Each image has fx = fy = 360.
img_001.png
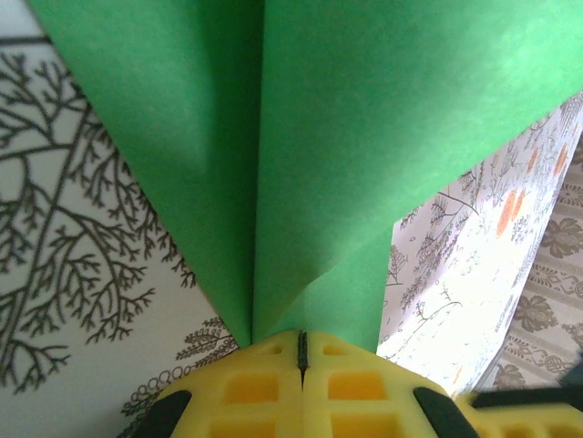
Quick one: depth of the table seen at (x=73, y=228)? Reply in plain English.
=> Around 4.6 cm.
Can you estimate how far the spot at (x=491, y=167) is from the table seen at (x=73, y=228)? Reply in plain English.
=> Just about 20.3 cm.
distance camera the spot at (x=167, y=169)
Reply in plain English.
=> Its depth is about 5.3 cm.
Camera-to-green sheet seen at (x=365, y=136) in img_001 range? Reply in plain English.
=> I'd estimate 5.5 cm.
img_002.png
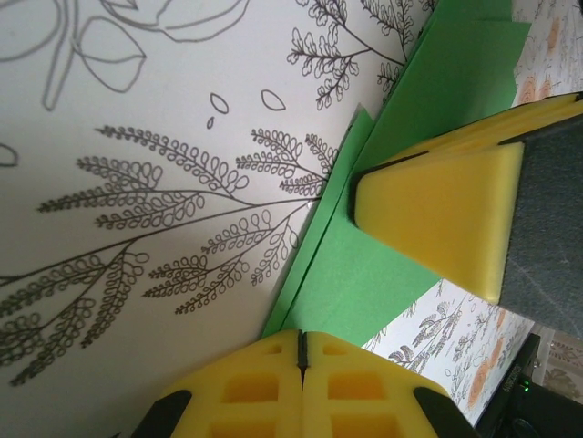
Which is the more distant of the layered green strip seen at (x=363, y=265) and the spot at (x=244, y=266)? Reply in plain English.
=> The layered green strip seen at (x=363, y=265), by depth.
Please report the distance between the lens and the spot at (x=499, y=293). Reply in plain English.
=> Somewhere near 7.7 cm.
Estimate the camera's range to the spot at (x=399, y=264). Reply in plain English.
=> The camera is 12.9 cm from the spot at (x=399, y=264).
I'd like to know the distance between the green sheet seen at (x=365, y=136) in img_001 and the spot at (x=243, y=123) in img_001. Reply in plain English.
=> ~2.1 cm
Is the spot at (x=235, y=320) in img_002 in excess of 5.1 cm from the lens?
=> Yes.
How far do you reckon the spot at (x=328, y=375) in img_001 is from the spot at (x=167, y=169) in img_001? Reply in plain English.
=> I'd say 4.8 cm.
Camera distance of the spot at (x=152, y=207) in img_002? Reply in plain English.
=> The depth is 6.1 cm.
